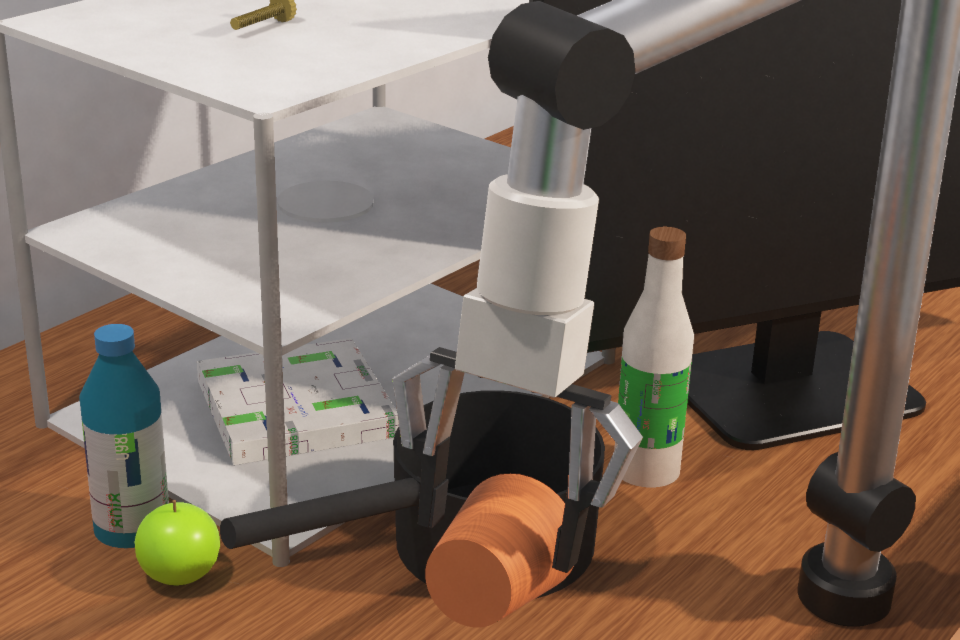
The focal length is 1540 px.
Which has the larger distance to the camera, the spot at [360, 509] or the box located at [314, 400]? Answer in a sentence.

The box located at [314, 400] is further.

Tell me the distance from the viewpoint to the bolt located at [274, 10]. [metres] Answer in a sentence.

It's roughly 1.25 meters from the lens.

What depth does the camera see the bottle located at [658, 364] at? [metres] Tell me briefly.

1.30 meters.

Which one is farther, camera-wise: the spot at [482, 130] or the spot at [942, 157]? Answer in a sentence.

The spot at [482, 130], it's more distant.

Work out how far the spot at [626, 330] is from the camera's viewpoint. [metres] Tell me briefly.

Maybe 1.31 meters.

Give an estimate of the distance between the bottle located at [658, 364] and the spot at [360, 509]. [metres] Tell me briefly.

Roughly 0.30 meters.

At what distance from the camera does the spot at [444, 59] appear? [metres] Answer in a sentence.

That's 1.20 meters.

At what distance from the camera does the spot at [183, 455] appear? [metres] Tell me briefly.

1.37 meters.

